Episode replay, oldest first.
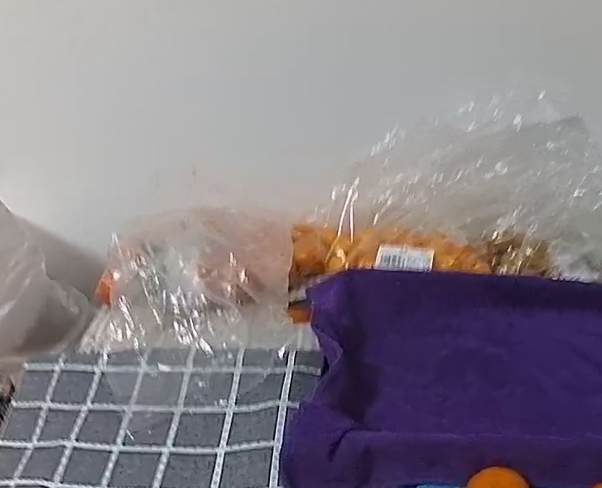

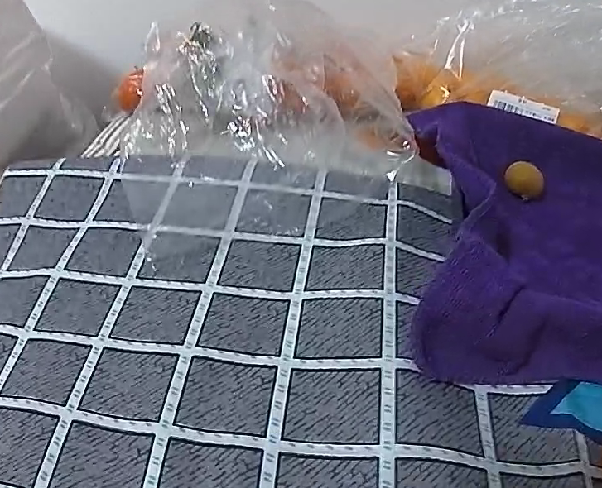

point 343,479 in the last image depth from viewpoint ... 17 centimeters
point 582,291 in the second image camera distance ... 24 centimeters
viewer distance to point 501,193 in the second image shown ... 31 centimeters
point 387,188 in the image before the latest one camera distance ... 53 centimeters
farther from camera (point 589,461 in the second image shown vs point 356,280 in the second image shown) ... point 356,280 in the second image shown
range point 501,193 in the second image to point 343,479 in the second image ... 22 centimeters
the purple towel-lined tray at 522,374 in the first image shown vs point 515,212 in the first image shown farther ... point 515,212 in the first image shown
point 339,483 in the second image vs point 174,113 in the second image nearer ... point 339,483 in the second image
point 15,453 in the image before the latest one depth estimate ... 34 centimeters
